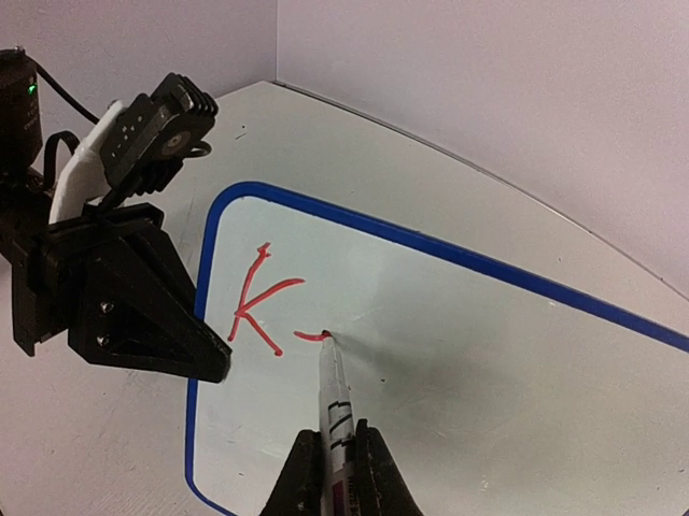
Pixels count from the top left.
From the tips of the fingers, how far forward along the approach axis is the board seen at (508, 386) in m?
approx. 0.032 m
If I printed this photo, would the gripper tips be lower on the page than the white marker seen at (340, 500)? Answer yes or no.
no
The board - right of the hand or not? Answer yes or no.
yes
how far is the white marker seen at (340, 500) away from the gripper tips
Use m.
approx. 0.026 m
